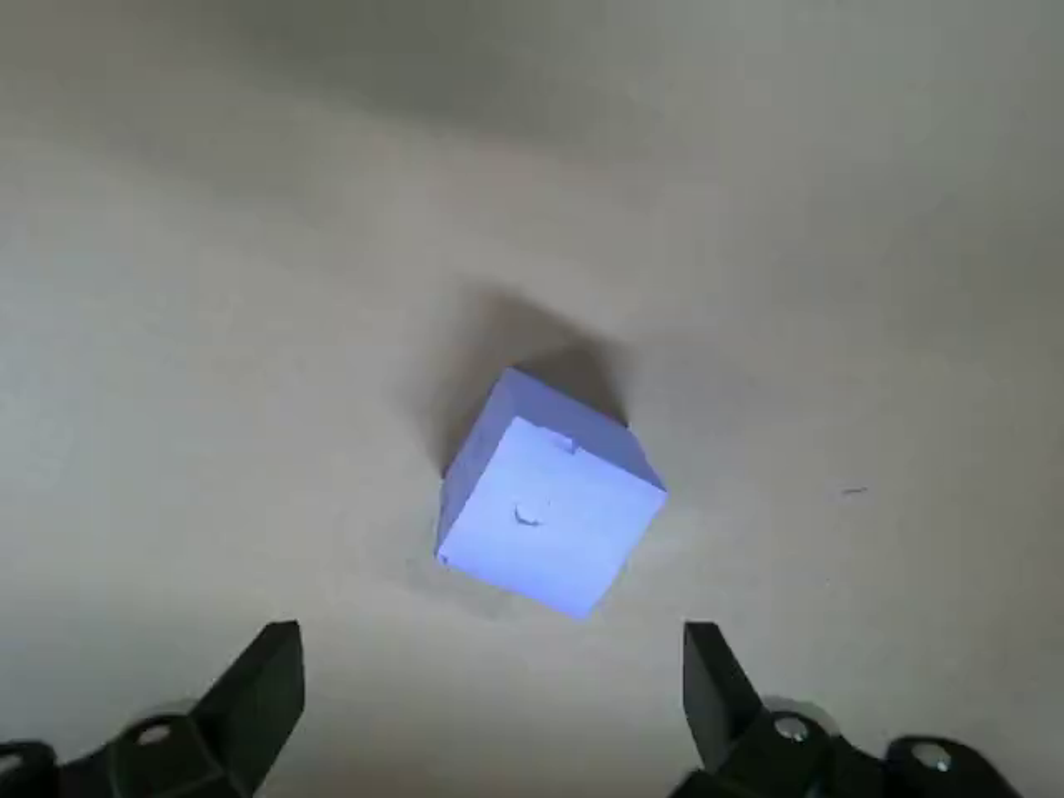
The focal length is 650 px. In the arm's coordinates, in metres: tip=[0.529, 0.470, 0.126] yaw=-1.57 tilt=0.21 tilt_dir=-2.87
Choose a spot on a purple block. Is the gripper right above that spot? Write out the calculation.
Purple block: at (552, 489)
Going straight down, the gripper lands at: (498, 507)
Gap right in the image ≈ 0.019 m
Gap up in the image ≈ 0.005 m
Image right, in the arm's axes = (cos(yaw), sin(yaw)) = (cos(-1.57), sin(-1.57)) = (0.001, -1.000)
Image up, in the arm's axes = (-sin(yaw), cos(yaw)) = (1.000, 0.001)
Move = gap right × image right + gap up × image up = 0.019 × (0.001, -1.000) + 0.005 × (1.000, 0.001) = (0.005, -0.019) m
Target = tip + move = (0.529, 0.470) + (0.005, -0.019) = (0.534, 0.451) m
Length of the move = √(0.005² + (-0.019)²) = 0.01965 m
Lined up (within 0.02 m)? 0.01965 < 0.02, so yes
